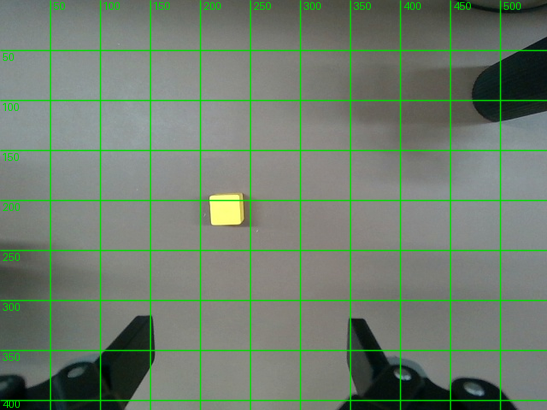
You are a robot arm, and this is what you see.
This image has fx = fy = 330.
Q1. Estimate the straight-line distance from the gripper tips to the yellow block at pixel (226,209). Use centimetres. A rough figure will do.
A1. Approximately 39 cm.

